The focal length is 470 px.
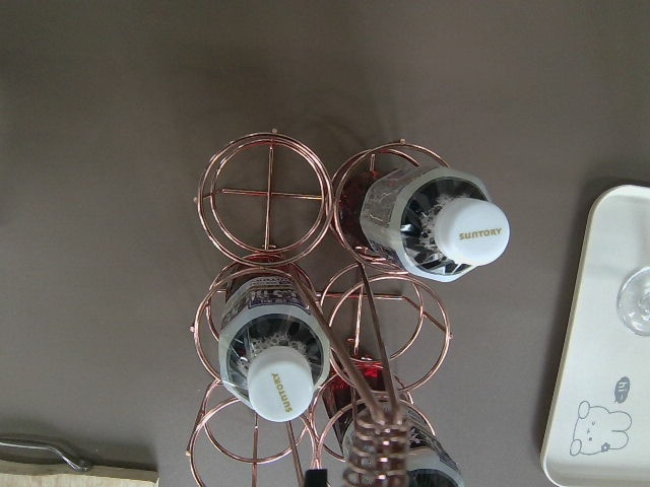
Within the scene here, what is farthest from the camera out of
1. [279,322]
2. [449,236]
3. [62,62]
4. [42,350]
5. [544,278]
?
[544,278]

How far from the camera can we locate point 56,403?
0.421 metres

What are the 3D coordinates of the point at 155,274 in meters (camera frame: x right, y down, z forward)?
(-0.149, 0.025, 0.415)

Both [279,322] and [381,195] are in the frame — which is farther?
[381,195]

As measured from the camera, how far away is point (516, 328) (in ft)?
1.502

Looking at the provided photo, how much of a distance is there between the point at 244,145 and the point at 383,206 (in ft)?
0.503

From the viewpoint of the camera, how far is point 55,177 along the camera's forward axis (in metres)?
0.394

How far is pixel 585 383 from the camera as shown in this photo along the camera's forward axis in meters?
0.472

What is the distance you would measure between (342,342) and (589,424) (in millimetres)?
272

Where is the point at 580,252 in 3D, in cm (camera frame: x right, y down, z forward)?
(24.5, 0.6, 45.3)

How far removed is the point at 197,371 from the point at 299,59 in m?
0.291

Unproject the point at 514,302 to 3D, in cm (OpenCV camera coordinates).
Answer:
(18.1, 5.4, 45.4)

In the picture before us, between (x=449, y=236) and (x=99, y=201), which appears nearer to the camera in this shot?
(x=449, y=236)

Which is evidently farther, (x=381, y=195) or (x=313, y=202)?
(x=313, y=202)

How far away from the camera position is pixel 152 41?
387mm

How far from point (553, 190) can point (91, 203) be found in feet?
1.355

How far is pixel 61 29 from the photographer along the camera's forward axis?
1.243 ft

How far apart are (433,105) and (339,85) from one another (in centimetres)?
8.5

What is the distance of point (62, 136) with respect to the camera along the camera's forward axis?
390mm

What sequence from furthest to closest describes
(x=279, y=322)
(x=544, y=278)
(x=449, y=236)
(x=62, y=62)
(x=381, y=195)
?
(x=544, y=278)
(x=62, y=62)
(x=381, y=195)
(x=279, y=322)
(x=449, y=236)

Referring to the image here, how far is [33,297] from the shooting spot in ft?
1.333

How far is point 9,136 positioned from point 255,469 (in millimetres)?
364

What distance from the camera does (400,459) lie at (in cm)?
22.0
